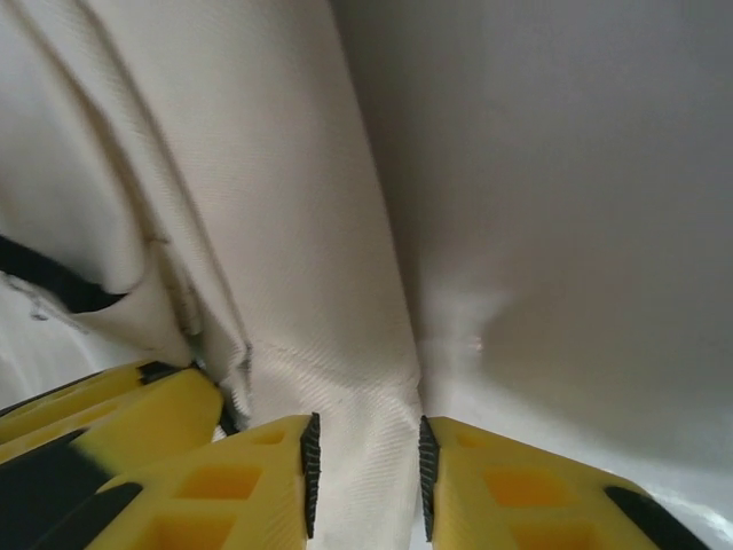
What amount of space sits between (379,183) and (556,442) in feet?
0.213

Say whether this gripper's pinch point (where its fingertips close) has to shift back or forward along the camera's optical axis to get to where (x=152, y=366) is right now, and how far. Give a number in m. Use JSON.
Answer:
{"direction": "forward", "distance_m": 0.047}

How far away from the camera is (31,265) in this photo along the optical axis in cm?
12.3

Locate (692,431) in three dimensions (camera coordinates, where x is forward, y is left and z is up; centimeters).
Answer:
(7.5, -5.6, -2.7)

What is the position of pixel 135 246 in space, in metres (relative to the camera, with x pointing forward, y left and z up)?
(0.106, 0.054, 0.006)

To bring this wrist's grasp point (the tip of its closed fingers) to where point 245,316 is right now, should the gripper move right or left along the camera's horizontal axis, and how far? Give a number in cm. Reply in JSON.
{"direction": "left", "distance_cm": 2.8}

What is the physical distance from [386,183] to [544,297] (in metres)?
0.036

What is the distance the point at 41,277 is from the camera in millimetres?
121

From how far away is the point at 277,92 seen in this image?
2.77 inches

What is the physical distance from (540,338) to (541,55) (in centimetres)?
4.9

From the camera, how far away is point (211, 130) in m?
0.079

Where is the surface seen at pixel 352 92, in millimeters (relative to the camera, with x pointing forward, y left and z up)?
(74, 2, 30)

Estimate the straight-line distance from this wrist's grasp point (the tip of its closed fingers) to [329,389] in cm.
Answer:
1.4

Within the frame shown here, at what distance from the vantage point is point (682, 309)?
6.7 cm

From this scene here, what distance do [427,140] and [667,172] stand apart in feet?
0.119

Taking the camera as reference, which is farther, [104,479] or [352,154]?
[104,479]

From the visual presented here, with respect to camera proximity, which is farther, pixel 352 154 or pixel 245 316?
pixel 245 316

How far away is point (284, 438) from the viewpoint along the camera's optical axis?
0.078m

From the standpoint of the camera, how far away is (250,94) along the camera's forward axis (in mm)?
72

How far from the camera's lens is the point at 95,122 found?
3.76 inches

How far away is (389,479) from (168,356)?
71 mm

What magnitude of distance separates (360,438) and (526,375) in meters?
0.040

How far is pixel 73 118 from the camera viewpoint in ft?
0.311

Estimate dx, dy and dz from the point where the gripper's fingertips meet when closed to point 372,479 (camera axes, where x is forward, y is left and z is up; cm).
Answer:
(1.3, -0.1, -1.5)

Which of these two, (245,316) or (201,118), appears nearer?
(201,118)
